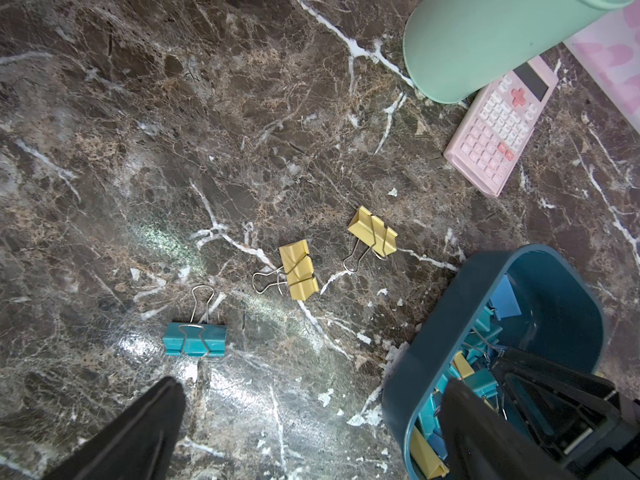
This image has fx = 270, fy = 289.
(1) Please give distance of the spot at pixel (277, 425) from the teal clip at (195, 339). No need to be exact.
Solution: The 3D distance between the spot at pixel (277, 425) and the teal clip at (195, 339) comes to 12 cm.
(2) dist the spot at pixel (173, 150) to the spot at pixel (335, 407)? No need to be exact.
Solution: The real-world distance between the spot at pixel (173, 150) and the spot at pixel (335, 407) is approximately 28 cm.
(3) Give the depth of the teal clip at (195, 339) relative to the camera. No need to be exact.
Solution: The teal clip at (195, 339) has a depth from the camera of 22 cm.
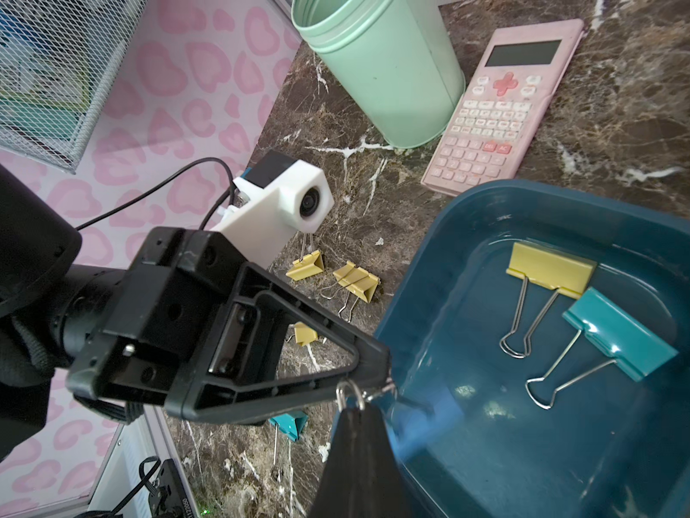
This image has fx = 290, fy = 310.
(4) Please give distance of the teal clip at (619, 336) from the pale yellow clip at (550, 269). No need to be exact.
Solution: The 3D distance between the teal clip at (619, 336) and the pale yellow clip at (550, 269) comes to 5 cm.
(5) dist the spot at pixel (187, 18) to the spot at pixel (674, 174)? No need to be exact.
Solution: The real-world distance between the spot at pixel (187, 18) and the spot at pixel (674, 174) is approximately 65 cm.
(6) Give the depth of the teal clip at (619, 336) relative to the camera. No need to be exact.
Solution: The teal clip at (619, 336) has a depth from the camera of 18 cm.
